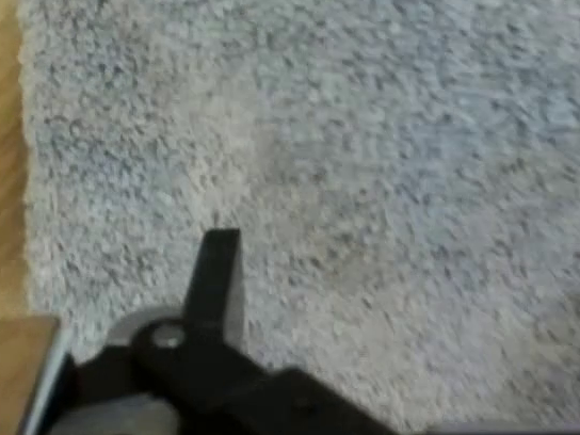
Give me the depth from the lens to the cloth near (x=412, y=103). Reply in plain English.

Its depth is about 0.187 metres.

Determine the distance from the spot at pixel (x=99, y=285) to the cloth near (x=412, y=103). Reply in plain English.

The distance is about 0.096 metres.

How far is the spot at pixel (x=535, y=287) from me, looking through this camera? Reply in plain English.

0.200 metres.

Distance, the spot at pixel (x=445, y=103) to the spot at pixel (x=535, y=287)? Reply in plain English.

Roughly 0.054 metres in a straight line.

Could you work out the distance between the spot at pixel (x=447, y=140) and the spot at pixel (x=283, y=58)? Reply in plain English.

Roughly 0.045 metres.

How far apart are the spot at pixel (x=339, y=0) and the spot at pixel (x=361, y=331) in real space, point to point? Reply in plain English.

Approximately 0.087 metres.

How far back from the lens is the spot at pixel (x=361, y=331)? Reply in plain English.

It's about 0.210 metres away.

